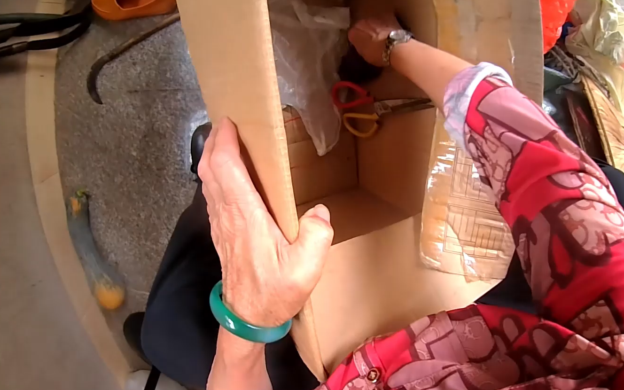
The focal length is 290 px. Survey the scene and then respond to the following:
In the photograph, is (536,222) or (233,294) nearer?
(536,222)

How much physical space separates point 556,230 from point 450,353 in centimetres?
10.7

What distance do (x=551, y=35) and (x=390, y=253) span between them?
46.7 cm

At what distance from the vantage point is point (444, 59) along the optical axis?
0.815 ft

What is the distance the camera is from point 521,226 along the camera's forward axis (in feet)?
0.50

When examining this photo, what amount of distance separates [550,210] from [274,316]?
0.18m

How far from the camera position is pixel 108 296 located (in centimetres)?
66.2

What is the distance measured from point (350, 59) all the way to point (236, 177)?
393 millimetres

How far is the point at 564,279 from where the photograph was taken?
10.8 centimetres

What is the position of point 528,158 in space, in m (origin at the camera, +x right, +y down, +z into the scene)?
(0.139, -0.028, 0.149)

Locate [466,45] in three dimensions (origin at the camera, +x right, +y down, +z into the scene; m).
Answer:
(0.172, -0.181, 0.270)

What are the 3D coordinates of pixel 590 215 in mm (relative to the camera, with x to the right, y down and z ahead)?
(154, 6, 105)

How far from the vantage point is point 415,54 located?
0.27 m

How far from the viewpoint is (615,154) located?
30.6 centimetres

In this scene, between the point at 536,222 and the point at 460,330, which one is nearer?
the point at 536,222

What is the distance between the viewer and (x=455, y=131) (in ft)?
0.75

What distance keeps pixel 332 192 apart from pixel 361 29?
13.54 inches

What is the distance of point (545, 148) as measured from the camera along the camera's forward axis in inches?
5.41

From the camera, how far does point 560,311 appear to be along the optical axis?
0.11 meters

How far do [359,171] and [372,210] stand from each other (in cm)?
9.1
